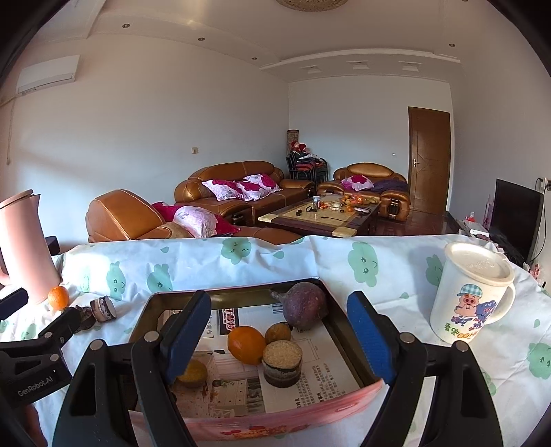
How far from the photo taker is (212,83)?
8.092 feet

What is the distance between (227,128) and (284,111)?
5.795ft

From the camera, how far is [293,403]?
13.3 cm

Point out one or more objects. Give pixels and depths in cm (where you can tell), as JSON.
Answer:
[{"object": "pink tin box", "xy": [275, 417], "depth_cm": 9.2}, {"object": "purple fruit", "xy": [305, 305], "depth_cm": 19.9}, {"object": "white lidded mug", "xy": [472, 292]}]

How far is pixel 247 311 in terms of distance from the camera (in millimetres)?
240

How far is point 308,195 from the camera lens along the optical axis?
3.489 m

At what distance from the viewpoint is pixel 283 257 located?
0.274m

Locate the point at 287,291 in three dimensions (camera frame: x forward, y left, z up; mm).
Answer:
(238, -10, -63)

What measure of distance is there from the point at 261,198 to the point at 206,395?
2.586m

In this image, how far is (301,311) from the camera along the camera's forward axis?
0.198 meters

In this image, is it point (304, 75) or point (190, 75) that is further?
point (304, 75)

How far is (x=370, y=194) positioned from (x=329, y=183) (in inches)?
32.62

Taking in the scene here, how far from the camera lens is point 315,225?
153.4 cm

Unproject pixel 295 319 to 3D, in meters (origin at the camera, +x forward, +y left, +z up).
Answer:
(0.200, -0.017, -0.083)

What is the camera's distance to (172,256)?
278 millimetres

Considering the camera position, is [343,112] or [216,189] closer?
[216,189]

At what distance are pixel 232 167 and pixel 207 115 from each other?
2.989 feet

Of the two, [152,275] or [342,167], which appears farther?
[342,167]
